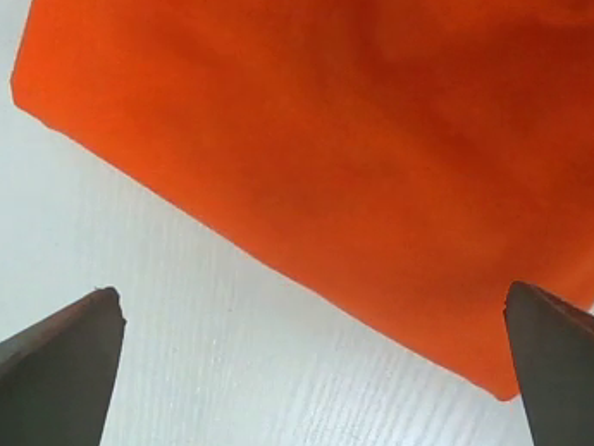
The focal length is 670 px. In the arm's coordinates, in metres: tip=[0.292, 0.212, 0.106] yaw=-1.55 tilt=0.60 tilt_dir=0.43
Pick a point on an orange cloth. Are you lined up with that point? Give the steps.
Orange cloth: at (433, 50)
Going straight down, the gripper lands at: (371, 211)
Gap right in the image ~ 0.016 m
Gap up in the image ~ 0.049 m
Image right, in the arm's axes = (cos(yaw), sin(yaw)) = (cos(-1.55), sin(-1.55)) = (0.021, -1.000)
Image up, in the arm's axes = (-sin(yaw), cos(yaw)) = (1.000, 0.021)
Move = gap right * image right + gap up * image up = 0.016 * (0.021, -1.000) + 0.049 * (1.000, 0.021) = (0.049, -0.015) m
New position = tip + move = (0.292, 0.212) + (0.049, -0.015) = (0.341, 0.197) m
Distance to move = sqrt(0.049**2 + (-0.015)**2) = 0.051 m
Lined up (within 0.02 m)? 0.051 >= 0.02, so no
